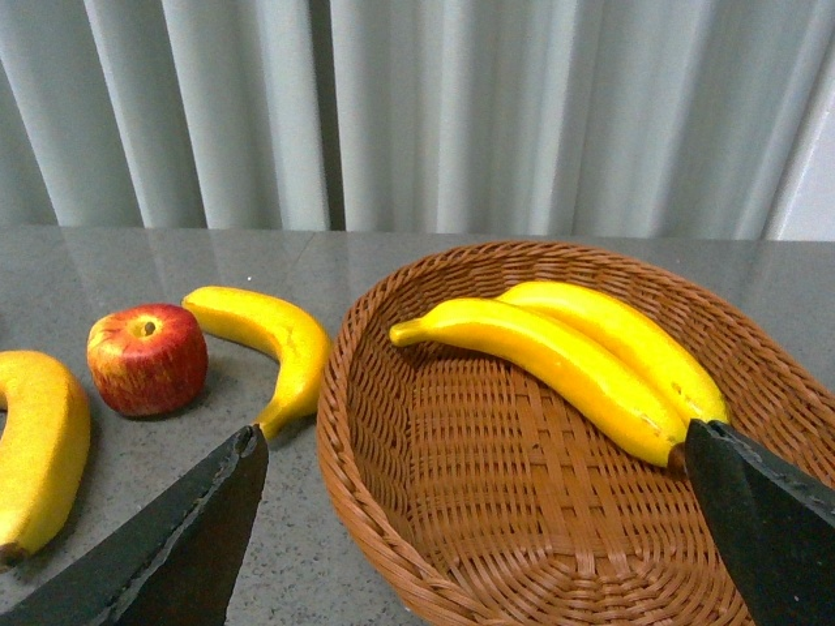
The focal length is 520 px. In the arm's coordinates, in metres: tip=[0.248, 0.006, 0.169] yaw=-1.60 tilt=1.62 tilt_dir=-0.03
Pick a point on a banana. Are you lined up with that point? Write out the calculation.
Banana: pixel (45, 444)
Where the gripper would land if lowered vertically: below the image
Offset right in the image ≈ -0.209 m
Offset up in the image ≈ 0.133 m
Image right, in the arm's axes = (cos(yaw), sin(yaw)) = (cos(-1.60), sin(-1.60)) = (-0.029, -1.000)
Image up, in the arm's axes = (-sin(yaw), cos(yaw)) = (1.000, -0.029)
Move = offset right · image right + offset up · image up = -0.209 · (-0.029, -1.000) + 0.133 · (1.000, -0.029) = (0.139, 0.205) m
New position = tip + move = (0.248, 0.006) + (0.139, 0.205) = (0.387, 0.211) m
Length of the move = √(0.139² + 0.205²) = 0.248 m
Lined up (within 0.02 m)? 0.248 ≥ 0.02, so no
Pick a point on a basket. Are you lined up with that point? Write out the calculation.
Basket: pixel (483, 496)
Where the gripper would land if lowered vertically: below the image
Offset right in the image ≈ 0.023 m
Offset up in the image ≈ 0.121 m
Image right, in the arm's axes = (cos(yaw), sin(yaw)) = (cos(-1.60), sin(-1.60)) = (-0.029, -1.000)
Image up, in the arm's axes = (-sin(yaw), cos(yaw)) = (1.000, -0.029)
Move = offset right · image right + offset up · image up = 0.023 · (-0.029, -1.000) + 0.121 · (1.000, -0.029) = (0.120, -0.027) m
New position = tip + move = (0.248, 0.006) + (0.120, -0.027) = (0.368, -0.021) m
Length of the move = √(0.120² + (-0.027)²) = 0.123 m
Lined up (within 0.02 m)? 0.123 ≥ 0.02, so no
